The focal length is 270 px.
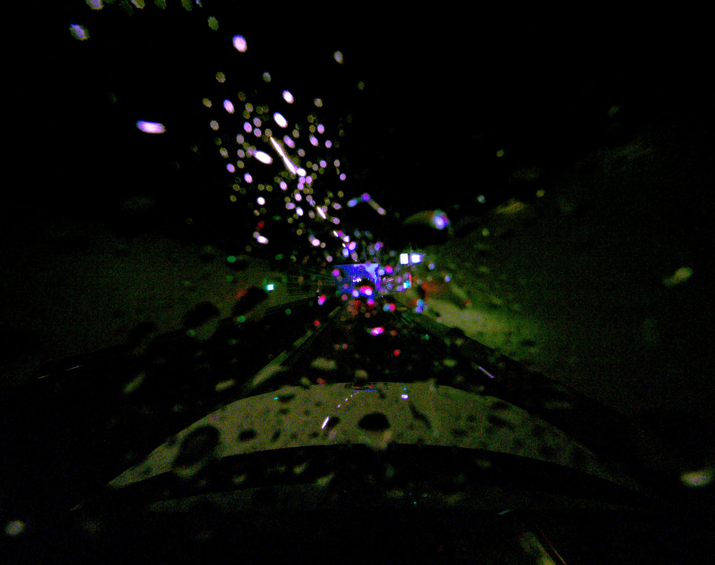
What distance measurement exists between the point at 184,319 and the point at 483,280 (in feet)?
31.2

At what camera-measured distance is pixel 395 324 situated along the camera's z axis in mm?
9564

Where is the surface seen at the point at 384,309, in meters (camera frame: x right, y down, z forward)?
(1.20, 1.55, 14.63)

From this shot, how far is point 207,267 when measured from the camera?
1066 centimetres

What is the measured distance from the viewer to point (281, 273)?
64.6ft

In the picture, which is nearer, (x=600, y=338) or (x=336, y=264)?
(x=600, y=338)

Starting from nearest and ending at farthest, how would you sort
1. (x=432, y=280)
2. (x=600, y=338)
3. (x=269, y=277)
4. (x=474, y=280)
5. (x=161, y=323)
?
(x=600, y=338) → (x=474, y=280) → (x=161, y=323) → (x=432, y=280) → (x=269, y=277)

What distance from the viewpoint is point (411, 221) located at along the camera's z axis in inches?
573

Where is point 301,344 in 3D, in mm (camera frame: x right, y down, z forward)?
(-1535, 1576, 6688)

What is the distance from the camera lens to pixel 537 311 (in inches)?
170

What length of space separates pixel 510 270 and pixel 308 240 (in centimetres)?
1813

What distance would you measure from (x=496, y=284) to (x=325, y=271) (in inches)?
1316

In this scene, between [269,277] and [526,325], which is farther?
[269,277]

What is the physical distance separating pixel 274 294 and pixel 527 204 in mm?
16202

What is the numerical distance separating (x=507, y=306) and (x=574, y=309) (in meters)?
1.65

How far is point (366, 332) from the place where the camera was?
822 centimetres

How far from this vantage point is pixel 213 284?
11.0 meters

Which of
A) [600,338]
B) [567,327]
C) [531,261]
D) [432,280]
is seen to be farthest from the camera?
[432,280]

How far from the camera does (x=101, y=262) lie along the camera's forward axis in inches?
253

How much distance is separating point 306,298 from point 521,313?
22.5 m

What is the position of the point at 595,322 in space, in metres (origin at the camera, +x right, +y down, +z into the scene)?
(2.81, 0.49, 3.23)

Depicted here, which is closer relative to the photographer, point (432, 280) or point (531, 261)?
point (531, 261)

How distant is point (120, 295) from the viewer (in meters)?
6.88
